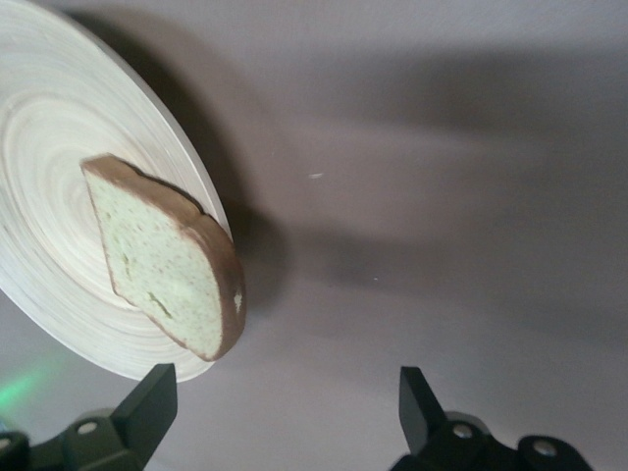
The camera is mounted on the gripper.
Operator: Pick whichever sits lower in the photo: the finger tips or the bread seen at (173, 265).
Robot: the finger tips
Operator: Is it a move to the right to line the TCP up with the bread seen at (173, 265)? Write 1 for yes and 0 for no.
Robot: 0
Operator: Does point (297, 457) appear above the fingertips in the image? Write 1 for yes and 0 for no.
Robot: 0
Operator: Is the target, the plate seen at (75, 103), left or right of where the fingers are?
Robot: left
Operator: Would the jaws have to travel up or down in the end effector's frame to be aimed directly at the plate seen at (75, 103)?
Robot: up
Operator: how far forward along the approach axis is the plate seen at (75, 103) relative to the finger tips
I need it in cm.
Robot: 10.2 centimeters
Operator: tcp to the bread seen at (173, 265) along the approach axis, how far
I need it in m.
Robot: 0.075 meters
